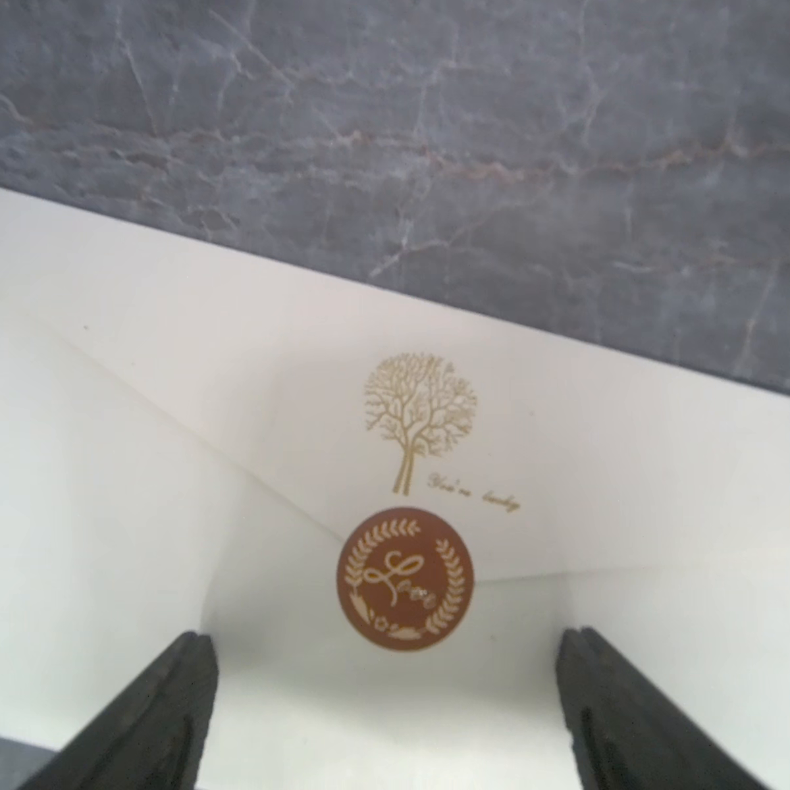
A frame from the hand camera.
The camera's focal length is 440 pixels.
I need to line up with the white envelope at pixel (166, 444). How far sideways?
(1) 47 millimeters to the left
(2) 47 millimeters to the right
1
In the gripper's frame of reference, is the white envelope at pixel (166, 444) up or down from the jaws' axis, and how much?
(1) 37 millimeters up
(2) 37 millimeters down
1
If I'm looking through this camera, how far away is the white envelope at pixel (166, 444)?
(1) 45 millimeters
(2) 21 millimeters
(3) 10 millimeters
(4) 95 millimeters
4
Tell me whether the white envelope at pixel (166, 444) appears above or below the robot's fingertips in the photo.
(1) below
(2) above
2
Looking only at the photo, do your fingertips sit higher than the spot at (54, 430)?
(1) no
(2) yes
1
